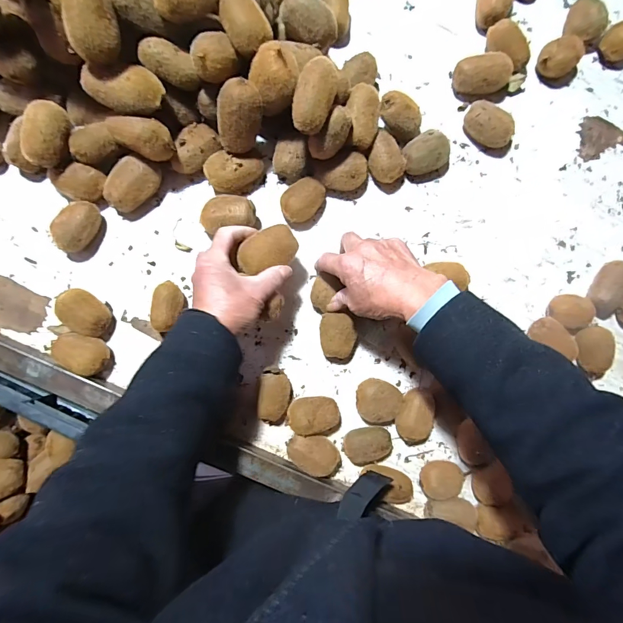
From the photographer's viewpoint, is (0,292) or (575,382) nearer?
(575,382)

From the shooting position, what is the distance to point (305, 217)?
1.559ft

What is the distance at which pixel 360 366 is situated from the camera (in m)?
0.491

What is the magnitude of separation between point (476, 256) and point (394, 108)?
23.1 cm

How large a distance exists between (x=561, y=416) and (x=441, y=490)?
229 millimetres

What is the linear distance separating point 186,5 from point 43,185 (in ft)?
0.963

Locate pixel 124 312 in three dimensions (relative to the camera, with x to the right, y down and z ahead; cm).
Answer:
(-24.7, 0.2, 47.5)

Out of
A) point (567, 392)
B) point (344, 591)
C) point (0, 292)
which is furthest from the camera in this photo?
point (0, 292)

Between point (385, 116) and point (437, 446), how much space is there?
0.447 m

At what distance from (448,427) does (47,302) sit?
0.560 meters

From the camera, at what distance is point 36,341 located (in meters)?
0.465

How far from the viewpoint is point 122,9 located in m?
0.380

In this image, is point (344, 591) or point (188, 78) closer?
point (344, 591)

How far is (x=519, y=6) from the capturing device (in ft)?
1.821

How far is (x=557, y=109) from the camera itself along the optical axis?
0.547 metres

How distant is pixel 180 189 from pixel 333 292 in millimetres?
253

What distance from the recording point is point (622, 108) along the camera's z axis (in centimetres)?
55.4

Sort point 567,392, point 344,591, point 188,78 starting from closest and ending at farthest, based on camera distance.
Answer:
point 344,591
point 567,392
point 188,78

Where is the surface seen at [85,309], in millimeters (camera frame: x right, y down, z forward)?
(-276, -3, 440)

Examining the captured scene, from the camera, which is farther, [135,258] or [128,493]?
[135,258]

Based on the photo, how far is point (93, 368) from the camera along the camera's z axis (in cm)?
43.8

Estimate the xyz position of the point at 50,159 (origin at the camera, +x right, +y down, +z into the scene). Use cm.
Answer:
(-31.1, -18.1, 43.0)

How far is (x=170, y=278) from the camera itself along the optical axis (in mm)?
480
